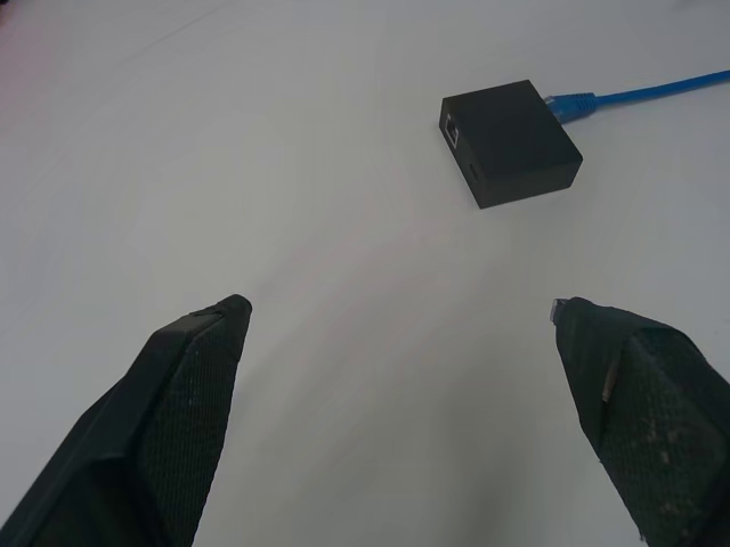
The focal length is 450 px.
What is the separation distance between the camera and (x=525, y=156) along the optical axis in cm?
18.2

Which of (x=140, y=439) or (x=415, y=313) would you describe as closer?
(x=140, y=439)

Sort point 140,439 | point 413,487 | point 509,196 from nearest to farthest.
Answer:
1. point 140,439
2. point 413,487
3. point 509,196

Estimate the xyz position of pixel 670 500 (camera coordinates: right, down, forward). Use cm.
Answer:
(4.3, 3.2, 6.3)

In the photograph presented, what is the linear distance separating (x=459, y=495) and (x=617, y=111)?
0.19 meters

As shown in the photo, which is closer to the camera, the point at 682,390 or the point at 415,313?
the point at 682,390

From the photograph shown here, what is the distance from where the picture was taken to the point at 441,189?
0.20m

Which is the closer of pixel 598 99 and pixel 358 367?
pixel 358 367

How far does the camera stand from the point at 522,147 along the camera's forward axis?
0.606ft

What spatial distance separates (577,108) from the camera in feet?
0.67

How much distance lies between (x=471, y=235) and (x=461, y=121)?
0.05 m

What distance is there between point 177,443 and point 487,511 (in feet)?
0.27

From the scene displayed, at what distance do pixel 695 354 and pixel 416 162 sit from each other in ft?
0.50

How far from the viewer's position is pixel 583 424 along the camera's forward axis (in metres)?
0.09

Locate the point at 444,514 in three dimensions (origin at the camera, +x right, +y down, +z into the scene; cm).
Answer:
(2.0, 6.1, 11.3)

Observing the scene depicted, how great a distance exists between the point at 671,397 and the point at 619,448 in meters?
0.02

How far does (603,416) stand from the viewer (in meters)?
0.08

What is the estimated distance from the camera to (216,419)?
0.08 metres

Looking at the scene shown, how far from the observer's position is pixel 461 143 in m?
0.20

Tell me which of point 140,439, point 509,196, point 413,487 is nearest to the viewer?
point 140,439

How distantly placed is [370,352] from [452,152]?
107mm

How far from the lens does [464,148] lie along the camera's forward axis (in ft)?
0.63

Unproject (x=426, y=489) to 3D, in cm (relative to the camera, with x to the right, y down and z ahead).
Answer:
(1.6, 5.6, 11.7)
